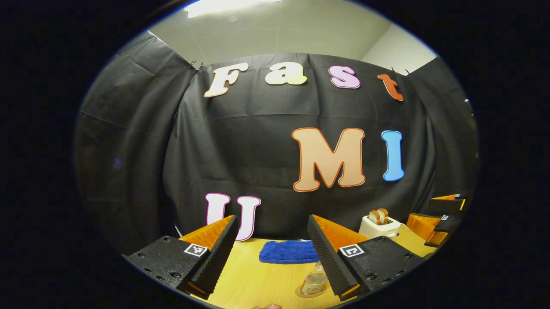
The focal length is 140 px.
What's the range from the camera to the point at (285,86)? Reply in plain English. Answer: Approximately 0.615 metres.
How far does the point at (289,233) sit from the point at (255,68)? Reply in plain English. Answer: I get 1.034 metres.
Estimate how far from the lens the point at (255,68) is. Reply in plain English. Answer: I'd say 0.651 metres.
distance camera the point at (323,157)
Reply in plain English. Answer: It's roughly 0.553 metres from the lens.
